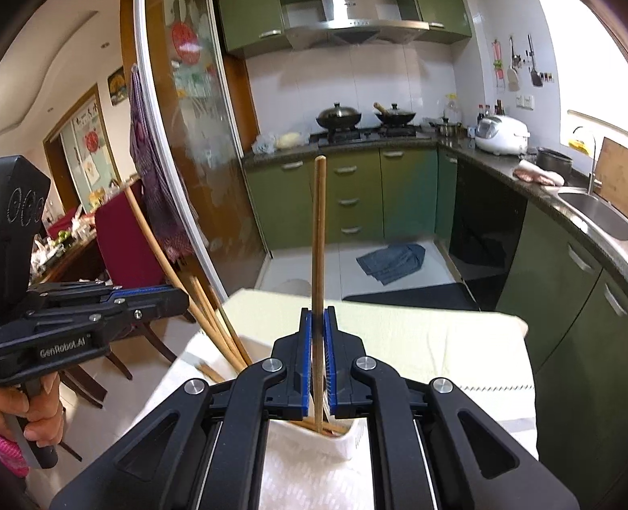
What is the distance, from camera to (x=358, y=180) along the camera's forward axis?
1534mm

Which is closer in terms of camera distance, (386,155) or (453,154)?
(453,154)

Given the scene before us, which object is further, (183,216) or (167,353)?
(167,353)

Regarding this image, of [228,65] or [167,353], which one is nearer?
[167,353]

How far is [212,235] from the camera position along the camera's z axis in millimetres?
1169

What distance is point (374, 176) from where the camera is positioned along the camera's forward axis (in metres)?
1.512

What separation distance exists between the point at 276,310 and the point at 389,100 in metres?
1.928

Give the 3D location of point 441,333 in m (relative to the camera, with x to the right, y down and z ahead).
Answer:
(0.211, 0.130, 0.358)

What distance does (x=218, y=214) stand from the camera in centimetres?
122.9

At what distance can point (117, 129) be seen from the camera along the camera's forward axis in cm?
178.9

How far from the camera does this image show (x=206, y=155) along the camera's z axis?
112.9 centimetres

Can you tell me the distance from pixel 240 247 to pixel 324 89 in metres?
1.389

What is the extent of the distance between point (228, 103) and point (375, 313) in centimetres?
156.7

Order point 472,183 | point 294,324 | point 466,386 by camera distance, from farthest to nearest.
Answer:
1. point 472,183
2. point 294,324
3. point 466,386

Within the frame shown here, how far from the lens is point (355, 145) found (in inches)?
55.53

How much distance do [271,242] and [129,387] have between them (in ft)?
4.899

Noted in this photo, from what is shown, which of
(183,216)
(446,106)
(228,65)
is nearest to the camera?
(183,216)

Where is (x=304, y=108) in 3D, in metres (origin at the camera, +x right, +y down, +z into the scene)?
(-0.072, -1.184, 1.750)

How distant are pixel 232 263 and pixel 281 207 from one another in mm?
562

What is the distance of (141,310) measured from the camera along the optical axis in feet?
0.387

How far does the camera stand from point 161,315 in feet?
0.427

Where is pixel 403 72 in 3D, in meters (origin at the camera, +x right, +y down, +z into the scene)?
(0.729, -1.485, 1.506)

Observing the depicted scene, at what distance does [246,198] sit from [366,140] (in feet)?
2.938
